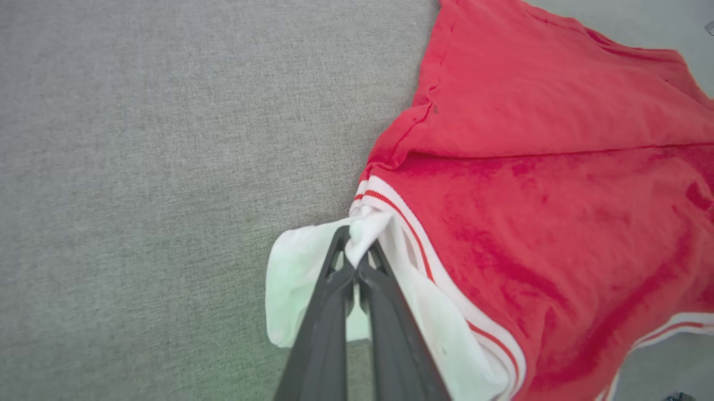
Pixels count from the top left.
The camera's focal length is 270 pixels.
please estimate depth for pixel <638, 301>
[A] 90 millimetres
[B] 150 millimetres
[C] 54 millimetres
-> B
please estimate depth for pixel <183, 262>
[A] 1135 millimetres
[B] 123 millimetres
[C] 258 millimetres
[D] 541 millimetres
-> B
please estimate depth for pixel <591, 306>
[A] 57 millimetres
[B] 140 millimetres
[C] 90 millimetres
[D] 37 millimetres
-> B
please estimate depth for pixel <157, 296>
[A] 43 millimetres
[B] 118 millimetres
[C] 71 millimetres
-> B
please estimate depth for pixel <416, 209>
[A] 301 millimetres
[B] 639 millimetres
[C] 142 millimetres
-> C
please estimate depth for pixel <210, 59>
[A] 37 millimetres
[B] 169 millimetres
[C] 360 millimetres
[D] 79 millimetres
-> B
